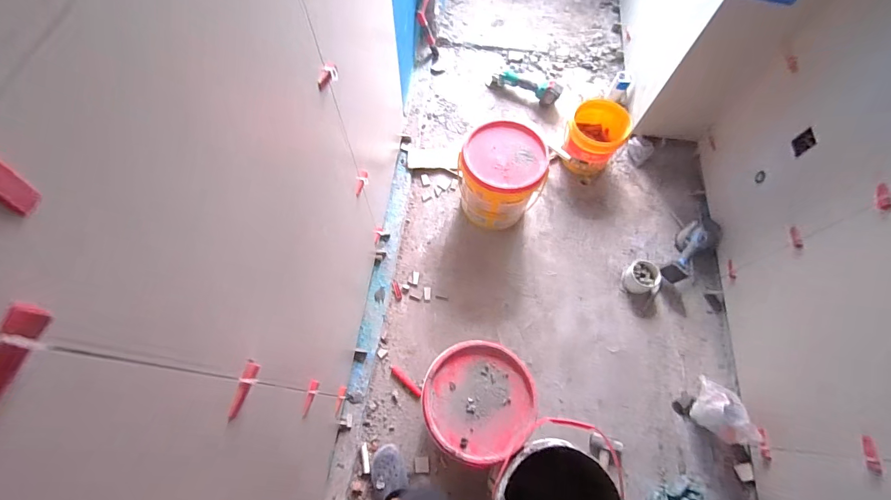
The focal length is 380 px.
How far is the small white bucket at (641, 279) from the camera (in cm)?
148.5
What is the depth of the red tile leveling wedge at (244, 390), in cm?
57.8
